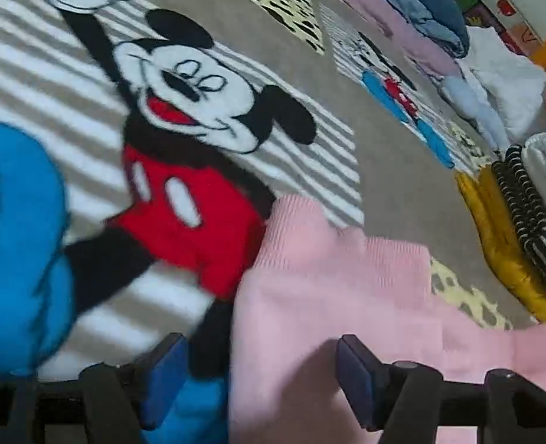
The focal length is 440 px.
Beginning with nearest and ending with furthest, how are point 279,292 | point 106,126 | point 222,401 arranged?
point 222,401
point 279,292
point 106,126

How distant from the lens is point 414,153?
1.589 ft

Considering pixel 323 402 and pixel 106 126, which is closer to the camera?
pixel 323 402

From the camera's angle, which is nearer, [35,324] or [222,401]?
[35,324]

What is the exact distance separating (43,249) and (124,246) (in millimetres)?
32

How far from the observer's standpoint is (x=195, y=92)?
26.1 cm

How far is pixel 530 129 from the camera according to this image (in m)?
1.10

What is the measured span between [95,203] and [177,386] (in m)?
0.08

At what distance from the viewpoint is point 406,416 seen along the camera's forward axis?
0.07 meters

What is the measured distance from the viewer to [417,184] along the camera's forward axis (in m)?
0.43

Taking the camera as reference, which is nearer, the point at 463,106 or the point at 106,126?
the point at 106,126

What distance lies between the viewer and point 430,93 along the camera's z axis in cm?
85.5

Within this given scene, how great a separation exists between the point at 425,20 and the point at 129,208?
113.9 cm

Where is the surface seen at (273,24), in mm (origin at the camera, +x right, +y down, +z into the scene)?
(1, -220, 455)

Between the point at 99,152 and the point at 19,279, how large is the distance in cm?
7.6

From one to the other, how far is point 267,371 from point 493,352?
8.53 inches

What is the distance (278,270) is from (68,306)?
8.4 centimetres

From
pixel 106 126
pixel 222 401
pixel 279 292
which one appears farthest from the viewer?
pixel 106 126

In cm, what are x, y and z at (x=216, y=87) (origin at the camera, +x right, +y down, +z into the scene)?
(-3.7, -9.0, 28.2)

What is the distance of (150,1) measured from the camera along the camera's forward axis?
0.31 meters

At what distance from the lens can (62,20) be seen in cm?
22.4

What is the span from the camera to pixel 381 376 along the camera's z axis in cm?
10.0

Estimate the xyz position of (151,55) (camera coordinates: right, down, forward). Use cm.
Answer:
(-7.6, -10.6, 25.8)
